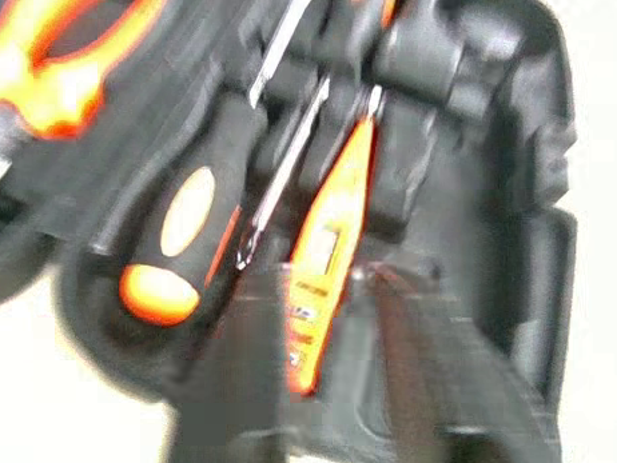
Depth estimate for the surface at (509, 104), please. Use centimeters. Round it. About 22 centimetres
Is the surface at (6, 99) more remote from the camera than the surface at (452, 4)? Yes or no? No
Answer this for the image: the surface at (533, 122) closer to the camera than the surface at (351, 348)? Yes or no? No
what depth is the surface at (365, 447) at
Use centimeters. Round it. About 15 centimetres
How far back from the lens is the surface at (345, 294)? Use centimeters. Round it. About 16 centimetres
